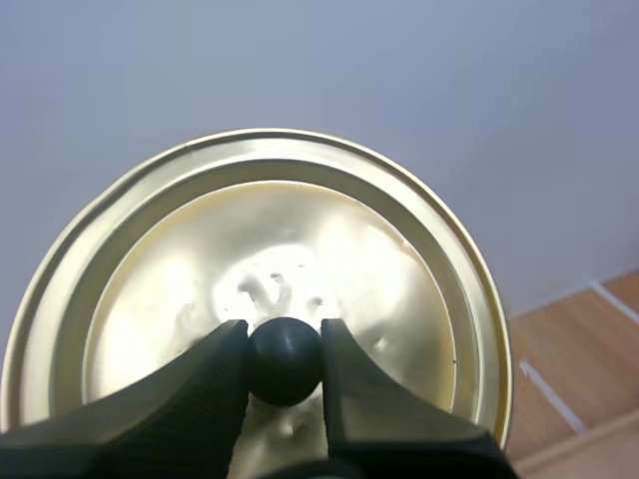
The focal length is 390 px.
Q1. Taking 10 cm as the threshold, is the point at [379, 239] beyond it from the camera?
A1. yes

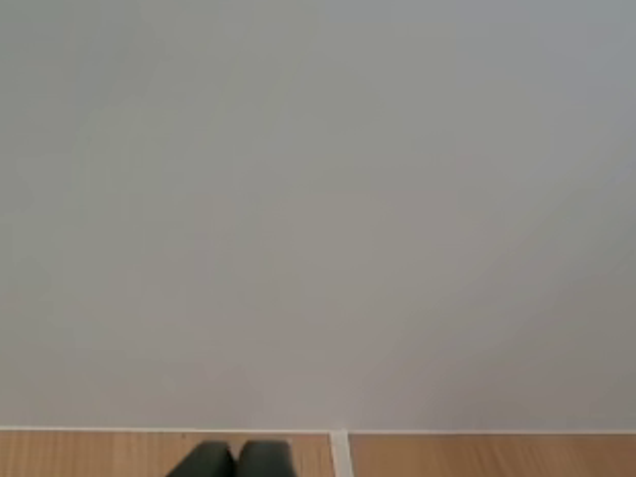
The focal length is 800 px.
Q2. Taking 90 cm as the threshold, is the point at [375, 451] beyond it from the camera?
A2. no

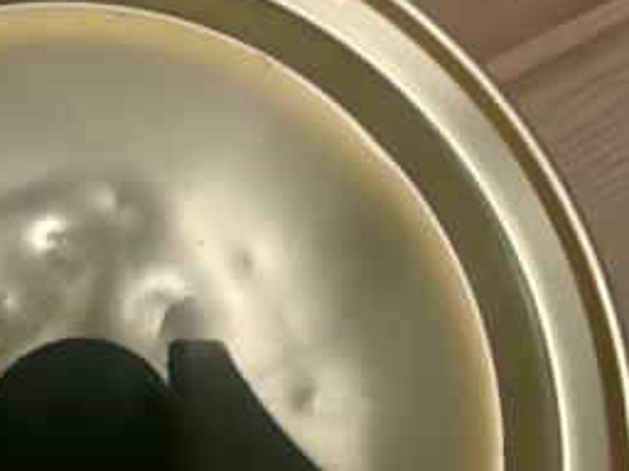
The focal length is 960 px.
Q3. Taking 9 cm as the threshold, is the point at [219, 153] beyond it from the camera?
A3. yes

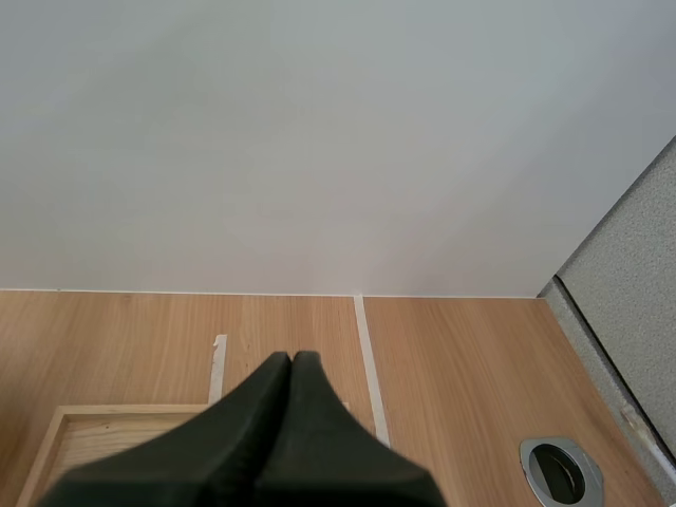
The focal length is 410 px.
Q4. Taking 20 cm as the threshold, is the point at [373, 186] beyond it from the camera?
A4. yes

